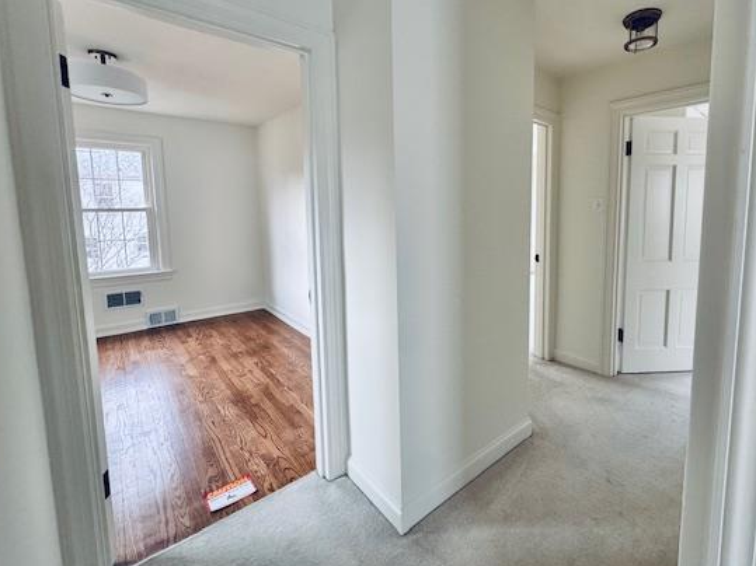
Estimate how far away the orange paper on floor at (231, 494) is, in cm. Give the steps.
Opposite edges: (207, 506), (254, 482)
True size ≈ 24.8 cm
Size in pixels = √((254 - 207)² + (506 - 482)²) = 53 px
Focal length ≈ 370 px
Distance = focal length · true size / size in pixels = 370 · 24.8 / 53 = 173.1 cm
